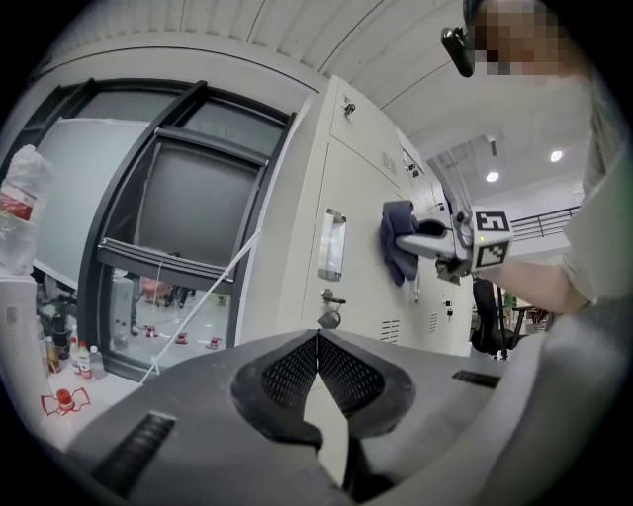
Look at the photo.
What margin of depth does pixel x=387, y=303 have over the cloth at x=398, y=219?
approx. 1.9 inches
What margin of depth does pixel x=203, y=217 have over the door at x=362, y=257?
approx. 20.3 inches
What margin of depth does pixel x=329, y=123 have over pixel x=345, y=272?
approx. 1.6 inches
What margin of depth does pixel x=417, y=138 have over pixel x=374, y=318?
approx. 40.3 inches
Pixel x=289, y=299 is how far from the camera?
approx. 7.0 inches
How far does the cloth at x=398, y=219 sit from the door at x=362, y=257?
approx. 3.5 inches
